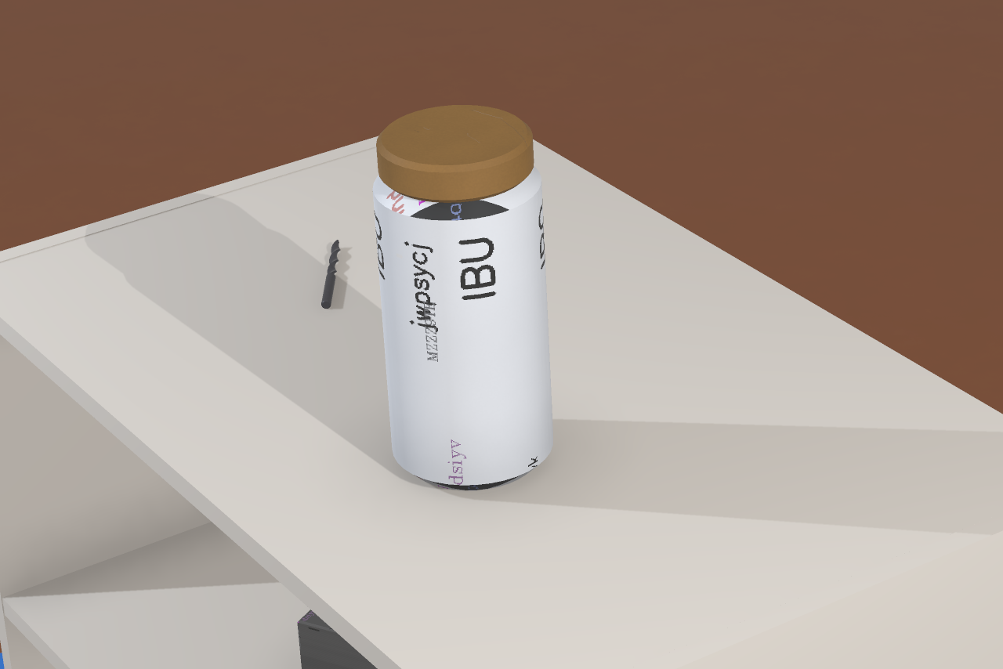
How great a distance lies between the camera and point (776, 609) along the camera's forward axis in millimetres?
1072

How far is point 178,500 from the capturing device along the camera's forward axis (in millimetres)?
1454

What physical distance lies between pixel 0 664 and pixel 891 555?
732 mm

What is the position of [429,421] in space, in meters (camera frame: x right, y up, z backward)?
(-0.027, -0.033, -1.138)

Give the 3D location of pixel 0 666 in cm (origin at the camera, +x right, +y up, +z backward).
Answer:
(-28.0, -18.6, -168.8)

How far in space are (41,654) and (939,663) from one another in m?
0.50

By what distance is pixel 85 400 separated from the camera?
1.24 m

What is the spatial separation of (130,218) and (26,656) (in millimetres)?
222

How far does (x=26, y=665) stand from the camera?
144.1cm

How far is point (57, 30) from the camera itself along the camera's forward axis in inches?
178.84

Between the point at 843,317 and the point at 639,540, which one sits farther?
the point at 843,317

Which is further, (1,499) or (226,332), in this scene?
(1,499)

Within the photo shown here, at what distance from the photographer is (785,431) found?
3.884ft

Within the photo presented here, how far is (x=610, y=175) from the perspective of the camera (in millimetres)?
3997

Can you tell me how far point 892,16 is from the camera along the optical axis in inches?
174.52

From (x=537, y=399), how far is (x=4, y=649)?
1.327ft

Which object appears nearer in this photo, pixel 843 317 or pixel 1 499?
pixel 1 499

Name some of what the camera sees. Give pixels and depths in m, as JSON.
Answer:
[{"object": "jar", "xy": [463, 296], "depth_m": 1.109}]
